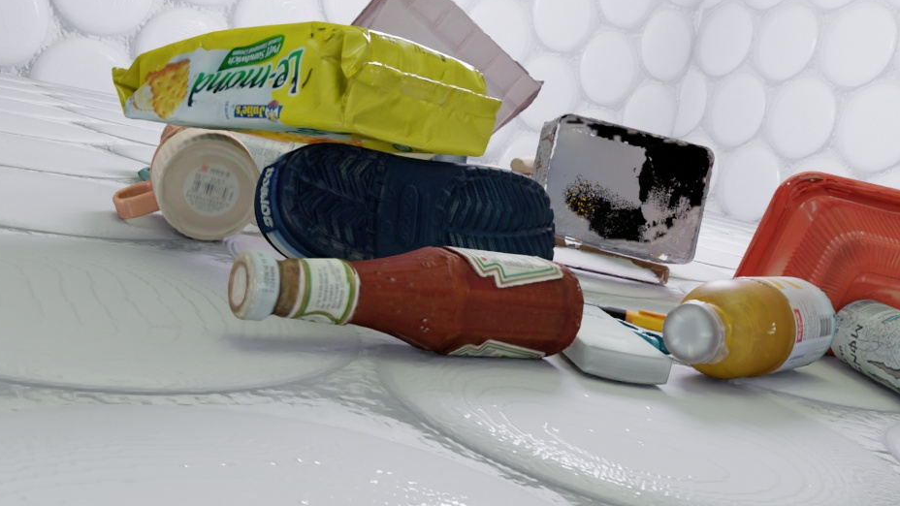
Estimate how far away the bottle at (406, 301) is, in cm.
48.8
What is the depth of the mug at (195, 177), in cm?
70.8
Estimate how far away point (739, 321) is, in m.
0.57
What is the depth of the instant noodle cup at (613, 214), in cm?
115.6
